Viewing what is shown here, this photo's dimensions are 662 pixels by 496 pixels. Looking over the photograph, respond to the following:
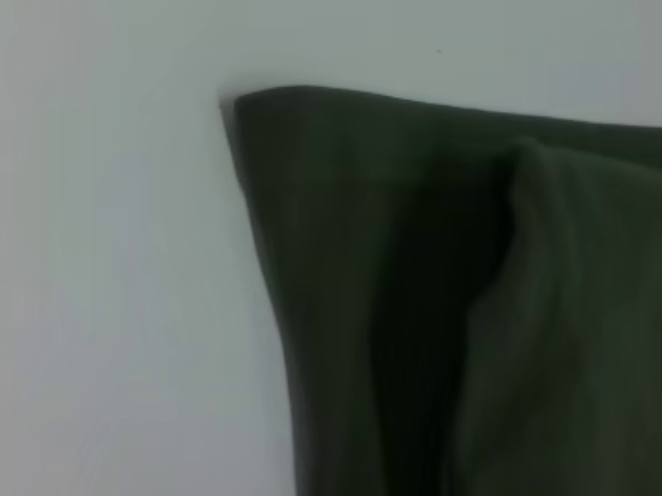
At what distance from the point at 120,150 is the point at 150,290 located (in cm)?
2.7

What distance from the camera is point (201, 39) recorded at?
222mm

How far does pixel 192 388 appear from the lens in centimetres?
20.2

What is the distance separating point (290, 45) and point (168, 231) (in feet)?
0.174

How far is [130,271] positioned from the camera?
0.201 m

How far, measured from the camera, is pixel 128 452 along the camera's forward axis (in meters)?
0.192

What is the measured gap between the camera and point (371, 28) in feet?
0.822

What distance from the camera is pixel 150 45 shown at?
0.215 metres

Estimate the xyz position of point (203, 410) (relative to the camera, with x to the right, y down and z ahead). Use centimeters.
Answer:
(-2.3, 2.9, 20.2)

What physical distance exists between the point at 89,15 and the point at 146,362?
0.220 ft

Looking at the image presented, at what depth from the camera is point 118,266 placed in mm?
201

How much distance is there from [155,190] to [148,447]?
0.047 metres

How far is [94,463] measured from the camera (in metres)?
0.189

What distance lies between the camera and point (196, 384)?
0.663 ft

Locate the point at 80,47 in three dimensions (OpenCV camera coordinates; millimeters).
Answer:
(-47, -38, 206)

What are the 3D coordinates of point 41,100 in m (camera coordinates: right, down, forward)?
(-0.052, -0.027, 0.199)
